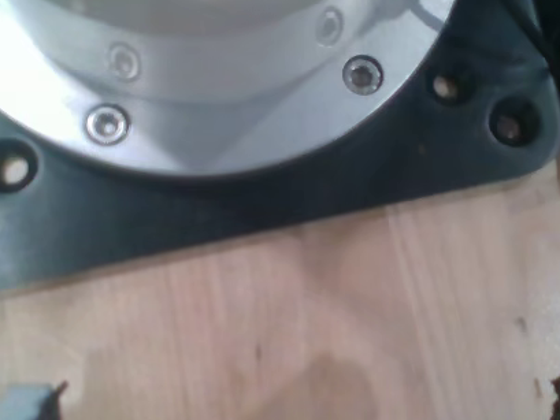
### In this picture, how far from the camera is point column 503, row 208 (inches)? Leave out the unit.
7.4

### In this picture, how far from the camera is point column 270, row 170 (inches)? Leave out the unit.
6.9

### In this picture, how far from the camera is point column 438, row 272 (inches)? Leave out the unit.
7.3

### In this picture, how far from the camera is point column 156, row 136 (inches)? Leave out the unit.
6.7

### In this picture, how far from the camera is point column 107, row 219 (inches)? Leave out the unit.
7.0

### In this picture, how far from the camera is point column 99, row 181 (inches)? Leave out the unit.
7.0

